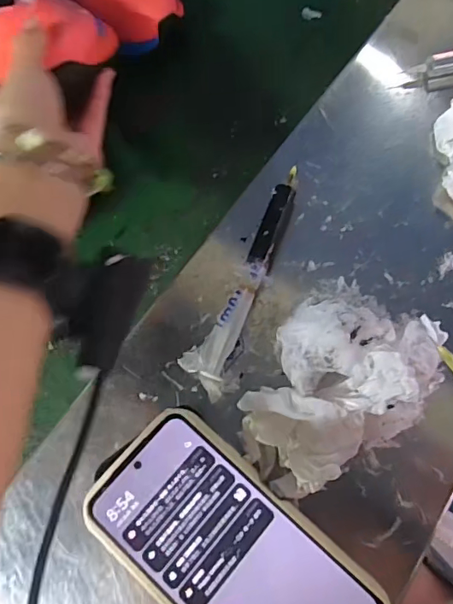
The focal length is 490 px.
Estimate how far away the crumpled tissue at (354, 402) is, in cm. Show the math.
Opposite edges: (386, 312), (277, 493)
Real size ≈ 13.1 cm
Apparent size = √((386 − 277)² + (493 − 312)²) = 211 px
Distance from the camera = focal length × real size ÷ apparent size = 490 × 13.1 ÷ 211 = 30.4 cm
